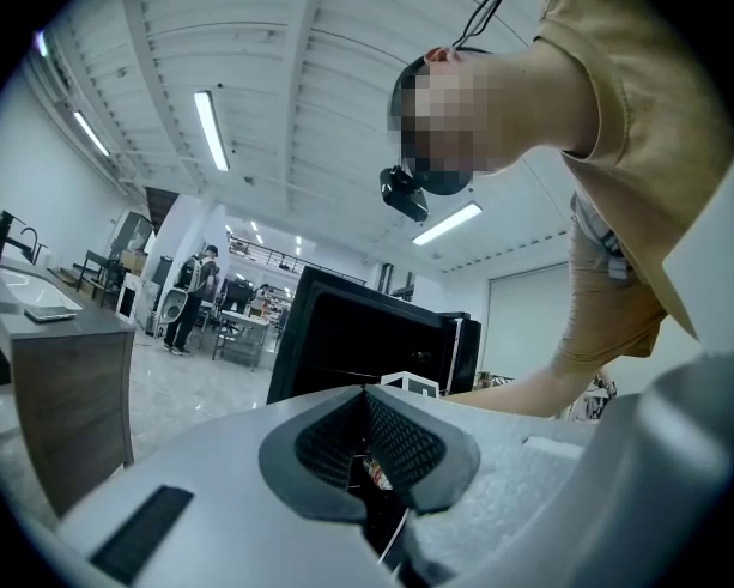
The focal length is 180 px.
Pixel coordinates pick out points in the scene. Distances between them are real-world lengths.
Quick check: how far is the spot at pixel [520, 305] from the spot at pixel [507, 376]? Answer in a sentence.
Answer:
The Euclidean distance from the spot at pixel [520, 305] to the spot at pixel [507, 376] measures 1.3 m.
Are the camera and the spot at pixel [377, 213] less than 1.3 m apart? (Y/N)
Answer:
N
Distance of the spot at pixel [290, 158] from the lens? Answer in a sentence.
Answer:
The spot at pixel [290, 158] sits 1.9 m from the camera.
Which lies at a shorter distance from the camera: the spot at pixel [286, 396] or the spot at pixel [259, 401]? Answer in a sentence.
Answer:
Comparing how far the spot at pixel [286, 396] and the spot at pixel [259, 401] are from the camera, the nearer is the spot at pixel [286, 396].
Say whether the spot at pixel [520, 305] is located less than 5 m from the camera that shot this. (Y/N)
Answer:
Y
Let me know whether the spot at pixel [487, 260] is farther from the camera than 2.4 m. (Y/N)
Answer:
Y
